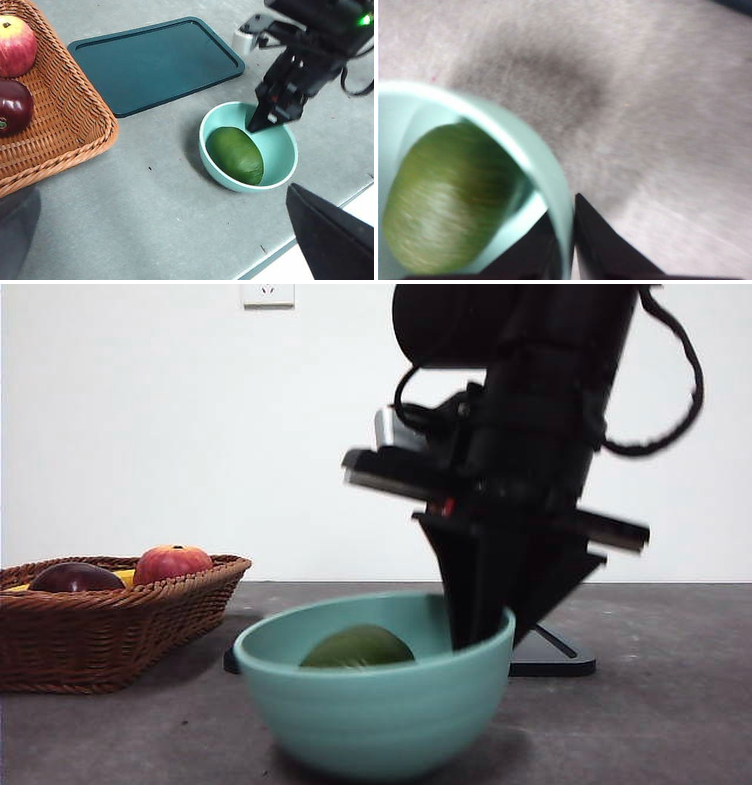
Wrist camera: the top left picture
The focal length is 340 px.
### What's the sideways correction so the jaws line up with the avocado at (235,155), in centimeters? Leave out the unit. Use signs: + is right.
8.2

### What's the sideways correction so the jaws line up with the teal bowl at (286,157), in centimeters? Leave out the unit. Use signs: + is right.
14.8

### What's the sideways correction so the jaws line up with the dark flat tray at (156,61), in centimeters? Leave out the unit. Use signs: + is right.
-1.5

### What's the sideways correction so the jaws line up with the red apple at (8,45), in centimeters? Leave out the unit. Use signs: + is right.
-19.2

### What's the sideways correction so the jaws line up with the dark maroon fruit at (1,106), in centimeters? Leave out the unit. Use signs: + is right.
-17.7

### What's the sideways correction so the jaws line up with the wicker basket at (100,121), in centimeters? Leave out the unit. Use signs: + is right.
-7.5

